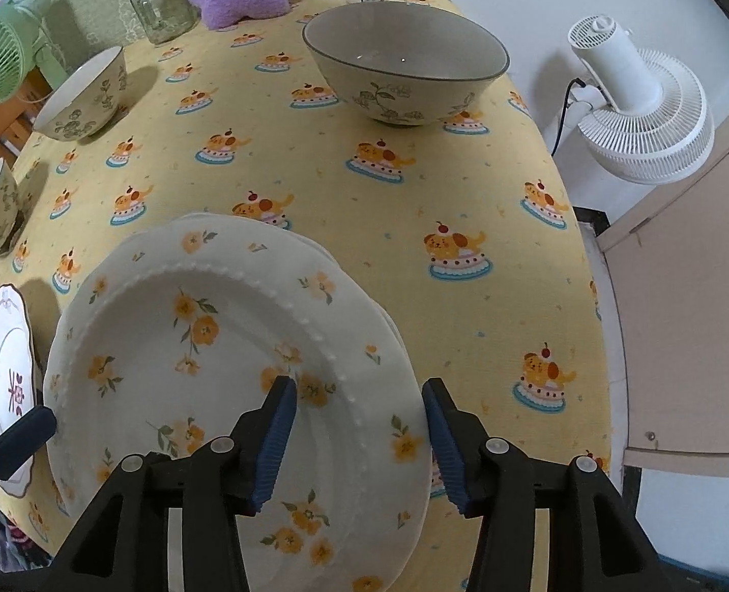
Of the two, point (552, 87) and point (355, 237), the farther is point (552, 87).
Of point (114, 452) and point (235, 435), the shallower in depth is point (235, 435).
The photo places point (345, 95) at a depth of 0.154 m.
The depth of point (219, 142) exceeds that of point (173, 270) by 0.072 m.
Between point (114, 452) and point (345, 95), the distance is 0.236 m.
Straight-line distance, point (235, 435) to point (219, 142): 0.202 m.
